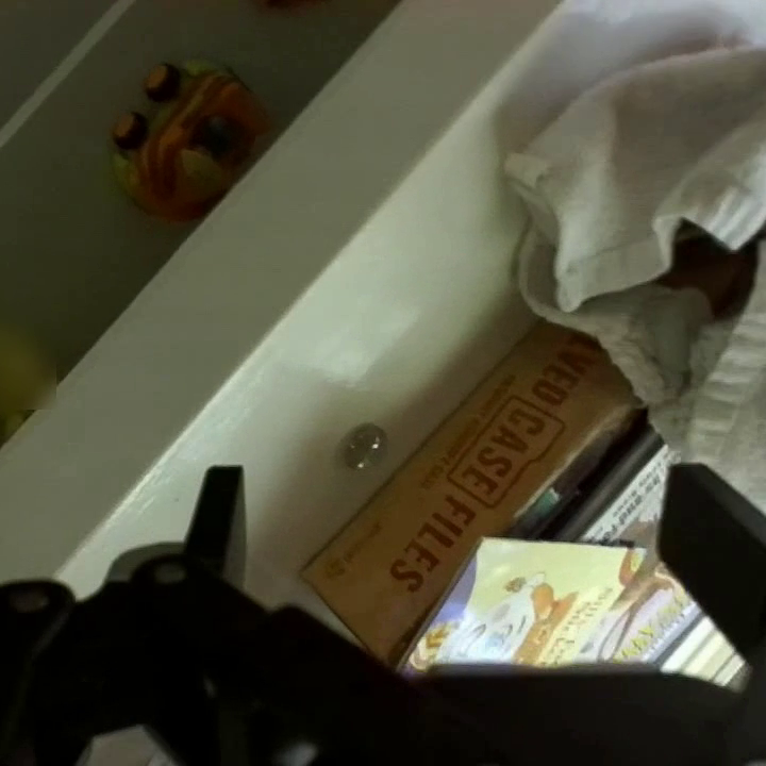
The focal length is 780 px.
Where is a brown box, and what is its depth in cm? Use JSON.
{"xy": [554, 397], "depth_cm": 32.8}
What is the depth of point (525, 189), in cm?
27.9
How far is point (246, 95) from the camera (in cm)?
58.6
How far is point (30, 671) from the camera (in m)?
0.094
